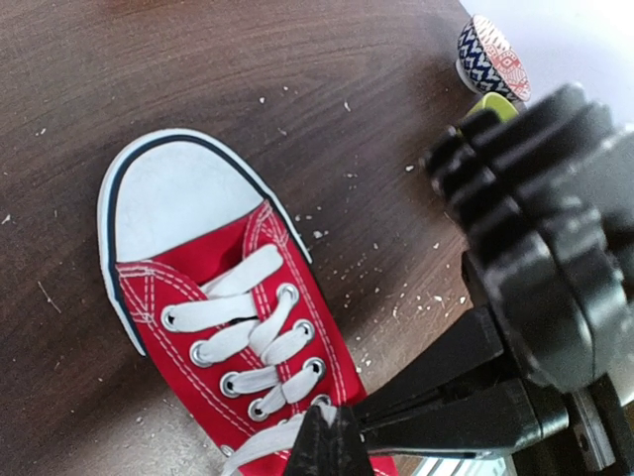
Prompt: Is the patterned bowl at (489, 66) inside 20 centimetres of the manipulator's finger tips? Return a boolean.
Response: false

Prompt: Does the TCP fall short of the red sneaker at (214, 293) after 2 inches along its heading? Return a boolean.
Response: false

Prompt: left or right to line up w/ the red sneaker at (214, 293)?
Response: left

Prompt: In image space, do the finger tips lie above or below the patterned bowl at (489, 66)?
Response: below

